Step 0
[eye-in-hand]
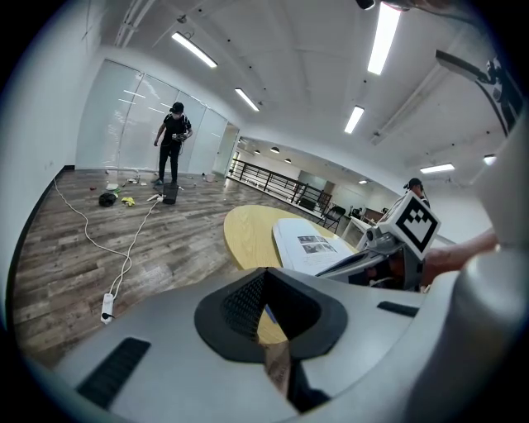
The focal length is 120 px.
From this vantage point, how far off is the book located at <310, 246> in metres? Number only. 0.29
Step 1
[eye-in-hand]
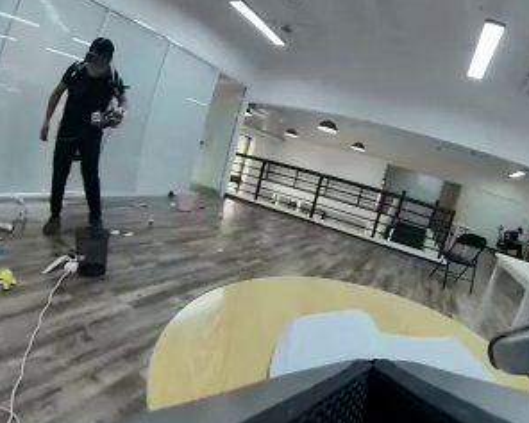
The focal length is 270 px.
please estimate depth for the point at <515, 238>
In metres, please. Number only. 3.66
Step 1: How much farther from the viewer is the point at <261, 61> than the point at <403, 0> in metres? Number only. 2.63
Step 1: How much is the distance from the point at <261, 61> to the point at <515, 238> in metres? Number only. 6.36
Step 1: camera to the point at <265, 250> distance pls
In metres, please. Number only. 3.03
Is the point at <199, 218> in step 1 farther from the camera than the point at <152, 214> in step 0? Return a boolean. true
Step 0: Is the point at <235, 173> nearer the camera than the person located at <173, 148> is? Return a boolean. false
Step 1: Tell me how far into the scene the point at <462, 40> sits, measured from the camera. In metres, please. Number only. 2.89
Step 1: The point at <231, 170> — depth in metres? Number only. 5.81
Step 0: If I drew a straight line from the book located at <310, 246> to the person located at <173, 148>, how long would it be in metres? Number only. 3.10
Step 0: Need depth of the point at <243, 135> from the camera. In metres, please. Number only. 5.15
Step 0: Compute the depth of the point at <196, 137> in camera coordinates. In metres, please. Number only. 3.41
